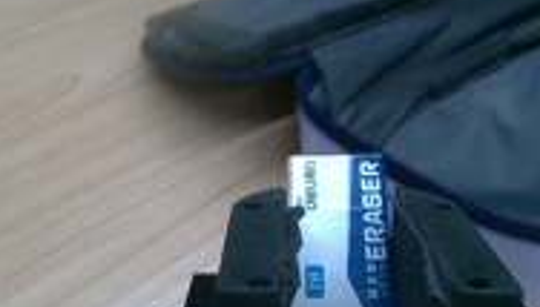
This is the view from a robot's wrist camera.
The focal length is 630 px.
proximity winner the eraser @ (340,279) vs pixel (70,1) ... the eraser @ (340,279)
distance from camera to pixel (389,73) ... 9.7 in
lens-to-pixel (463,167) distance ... 8.8 in
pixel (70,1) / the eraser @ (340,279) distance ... 10.4 in
